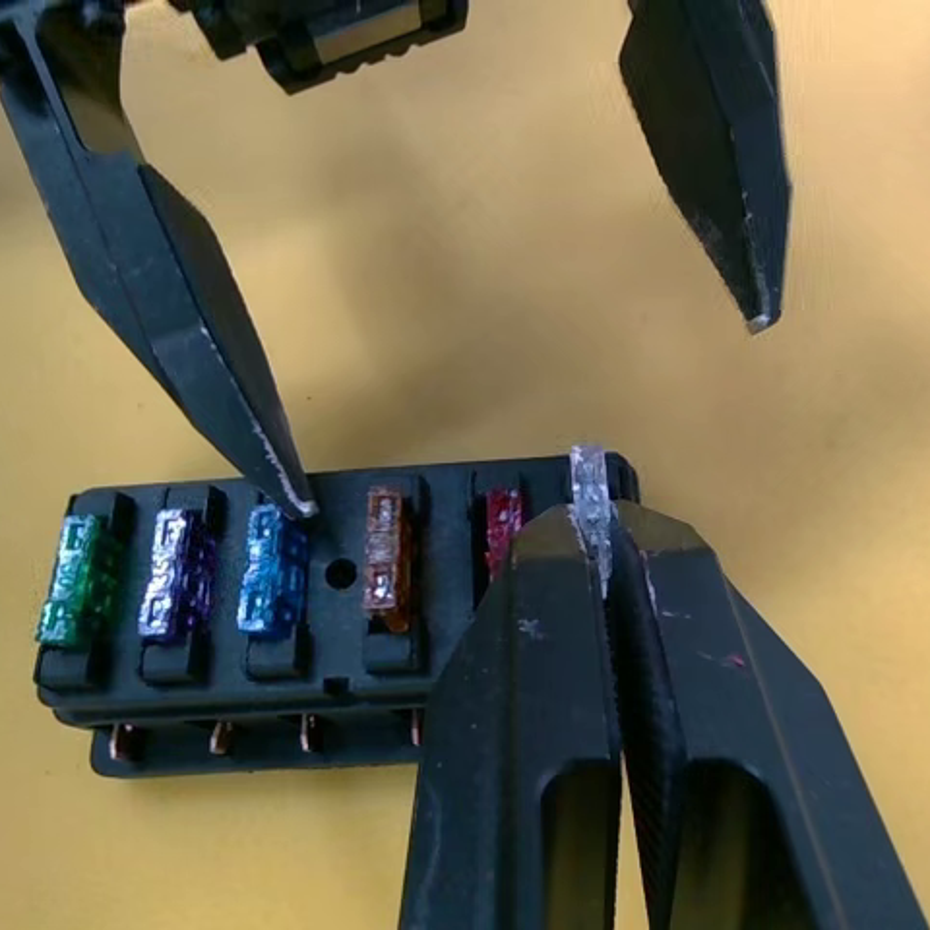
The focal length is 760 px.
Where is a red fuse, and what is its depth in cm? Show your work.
Position in the image: (390, 533)
Opposite edges: (387, 489), (387, 626)
Size in pixels = 626 - 489 = 137 px
Physical size ≈ 2.1 cm
Distance from the camera = focal length × physical size / size in pixels = 760 × 2.1 / 137 = 11.6 cm
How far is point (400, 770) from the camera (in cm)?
12.8
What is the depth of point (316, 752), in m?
0.121
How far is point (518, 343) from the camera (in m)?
0.159
